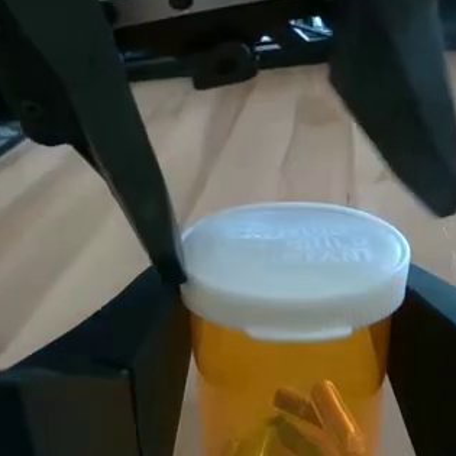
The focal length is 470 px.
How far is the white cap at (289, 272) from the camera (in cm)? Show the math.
Actual size ≈ 3.6 cm
Edge pixels: (187, 272), (407, 272)
Size in pixels = 407 - 187 = 220 px
Distance from the camera = focal length * actual size / size in pixels = 470 * 3.6 / 220 = 7.7 cm
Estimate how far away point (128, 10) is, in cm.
11.8
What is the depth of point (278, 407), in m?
0.077
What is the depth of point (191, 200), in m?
0.268
